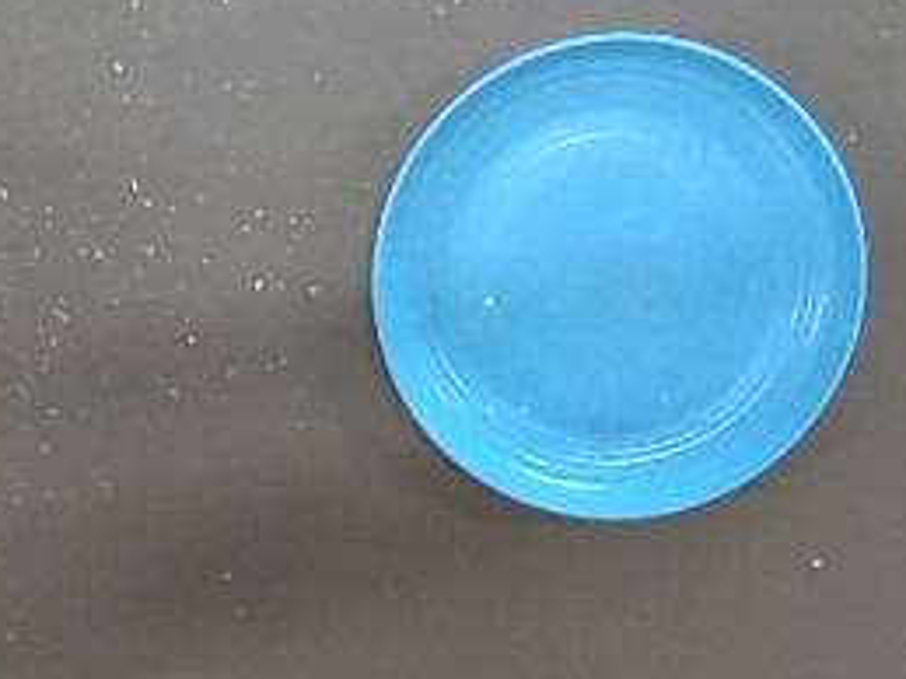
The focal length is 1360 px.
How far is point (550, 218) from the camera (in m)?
0.555
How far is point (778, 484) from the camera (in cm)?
58.2
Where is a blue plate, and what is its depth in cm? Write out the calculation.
Location: (620, 243)
Opposite edges: (372, 274), (865, 274)
Apparent span = 865 - 372 = 493 px
True span: about 19.7 cm
Depth = focal length * true span / apparent span = 1360 * 19.7 / 493 = 54.3 cm
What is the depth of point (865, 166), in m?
0.560
